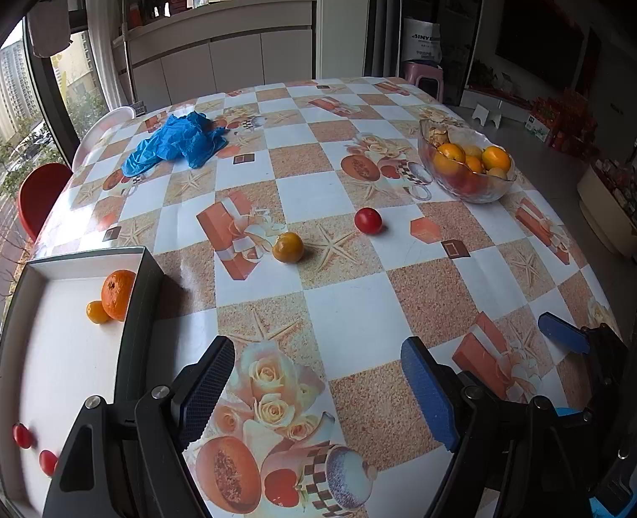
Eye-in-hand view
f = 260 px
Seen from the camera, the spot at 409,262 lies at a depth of 8 inches.
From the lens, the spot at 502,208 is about 10 inches away.
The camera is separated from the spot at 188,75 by 42 inches.
